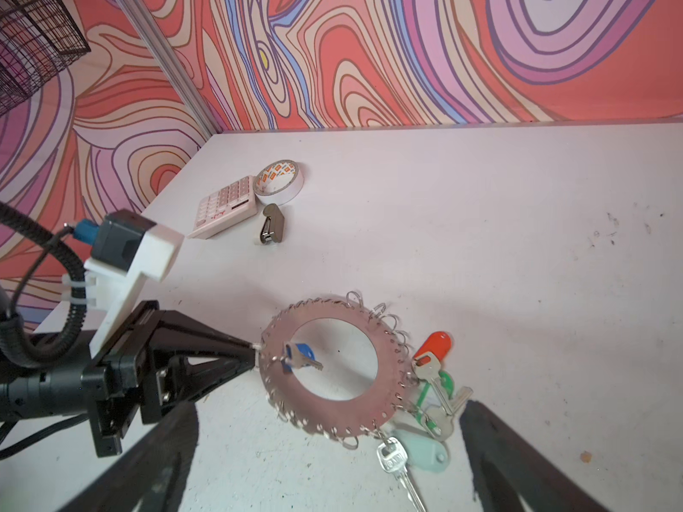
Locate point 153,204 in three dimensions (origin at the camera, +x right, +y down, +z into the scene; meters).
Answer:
(-0.432, -0.110, 0.634)

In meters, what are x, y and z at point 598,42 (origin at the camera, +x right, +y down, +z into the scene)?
(0.312, -0.244, 0.369)

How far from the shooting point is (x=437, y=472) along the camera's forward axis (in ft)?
0.779

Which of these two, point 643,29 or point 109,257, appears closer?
point 109,257

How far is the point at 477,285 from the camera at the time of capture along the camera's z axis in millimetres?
318

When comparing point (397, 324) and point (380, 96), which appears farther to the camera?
point (380, 96)

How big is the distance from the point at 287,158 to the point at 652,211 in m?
0.526

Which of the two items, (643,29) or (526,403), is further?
(643,29)

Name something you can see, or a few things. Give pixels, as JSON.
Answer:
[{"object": "keyring", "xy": [331, 312]}]

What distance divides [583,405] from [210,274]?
1.518ft

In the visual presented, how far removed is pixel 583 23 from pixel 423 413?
462 millimetres

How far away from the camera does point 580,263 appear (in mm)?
302

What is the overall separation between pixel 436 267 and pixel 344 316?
0.123 meters

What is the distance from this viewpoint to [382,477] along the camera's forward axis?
24.5 centimetres

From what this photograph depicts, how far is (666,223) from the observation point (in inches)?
11.85

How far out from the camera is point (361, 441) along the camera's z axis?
0.866 feet

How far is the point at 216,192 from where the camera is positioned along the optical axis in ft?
1.825

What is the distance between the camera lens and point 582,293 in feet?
0.936
